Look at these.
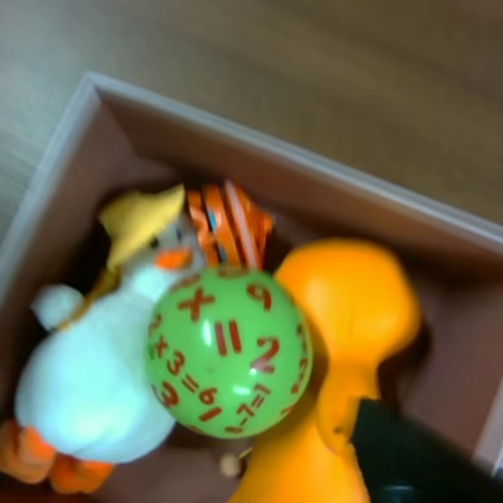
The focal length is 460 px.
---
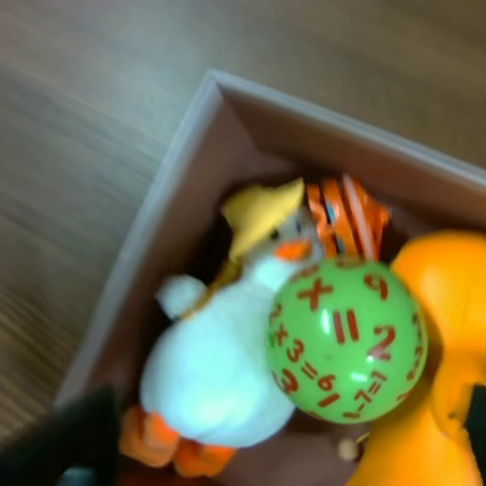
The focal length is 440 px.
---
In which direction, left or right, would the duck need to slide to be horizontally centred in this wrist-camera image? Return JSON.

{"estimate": "left"}

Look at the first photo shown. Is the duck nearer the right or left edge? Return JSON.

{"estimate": "right"}

